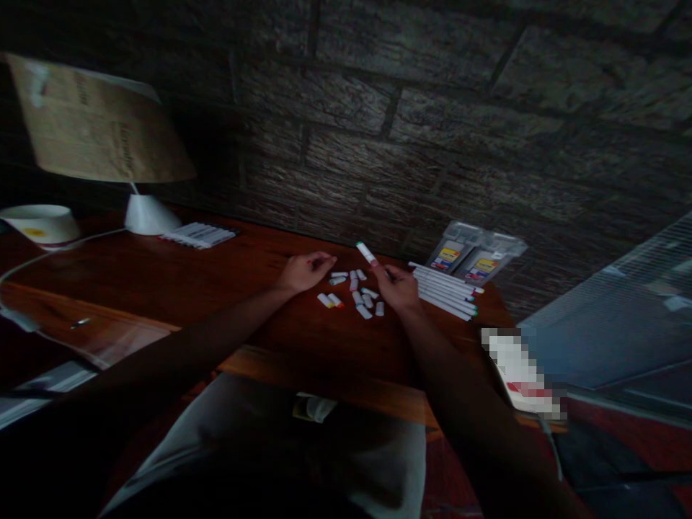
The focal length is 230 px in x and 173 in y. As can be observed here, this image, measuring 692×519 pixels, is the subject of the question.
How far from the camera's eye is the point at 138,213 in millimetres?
496

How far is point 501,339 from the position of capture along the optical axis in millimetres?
377

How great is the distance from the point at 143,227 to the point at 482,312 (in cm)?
73.8

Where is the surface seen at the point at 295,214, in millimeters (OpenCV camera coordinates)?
(-132, -159, 619)

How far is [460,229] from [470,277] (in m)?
0.158

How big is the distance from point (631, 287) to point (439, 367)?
107.13 inches

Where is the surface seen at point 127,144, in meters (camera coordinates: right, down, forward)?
(-0.323, -0.227, 0.365)

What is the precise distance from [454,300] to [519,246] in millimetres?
201

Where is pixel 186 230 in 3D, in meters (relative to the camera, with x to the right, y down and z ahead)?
(-0.355, -0.087, 0.538)

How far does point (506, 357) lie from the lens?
372 millimetres

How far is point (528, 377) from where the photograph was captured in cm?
35.7

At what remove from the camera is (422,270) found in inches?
21.15

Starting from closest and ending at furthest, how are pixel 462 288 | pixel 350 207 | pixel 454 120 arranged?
pixel 454 120, pixel 462 288, pixel 350 207

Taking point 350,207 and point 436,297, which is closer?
point 436,297

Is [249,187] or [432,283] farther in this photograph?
[249,187]

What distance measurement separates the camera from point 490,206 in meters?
0.481

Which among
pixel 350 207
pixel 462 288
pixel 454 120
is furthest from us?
pixel 350 207

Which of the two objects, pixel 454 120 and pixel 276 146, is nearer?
pixel 454 120

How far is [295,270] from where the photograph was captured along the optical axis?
0.396 meters

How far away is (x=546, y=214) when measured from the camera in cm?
46.2

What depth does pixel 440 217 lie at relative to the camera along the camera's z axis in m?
0.524

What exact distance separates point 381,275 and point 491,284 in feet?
1.165

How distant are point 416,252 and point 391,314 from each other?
0.275m
